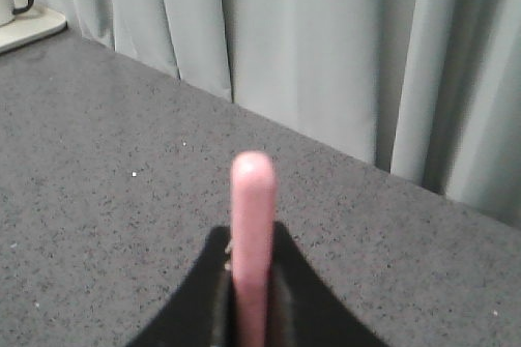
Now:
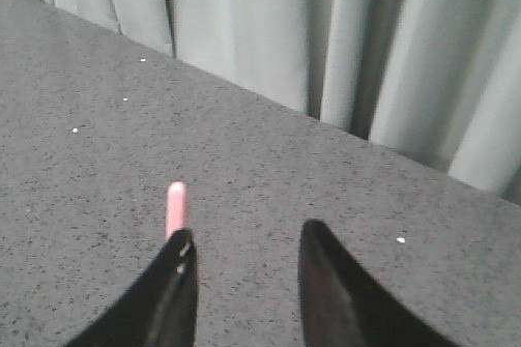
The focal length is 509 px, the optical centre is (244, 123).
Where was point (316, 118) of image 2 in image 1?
[386, 171]
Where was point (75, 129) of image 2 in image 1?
[134, 173]
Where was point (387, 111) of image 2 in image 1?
[469, 165]
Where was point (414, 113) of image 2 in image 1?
[499, 169]
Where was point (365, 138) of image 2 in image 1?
[441, 194]
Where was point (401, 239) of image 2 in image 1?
[496, 312]
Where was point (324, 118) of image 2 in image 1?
[395, 171]
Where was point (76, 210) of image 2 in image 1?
[135, 259]
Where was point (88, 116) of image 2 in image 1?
[147, 160]
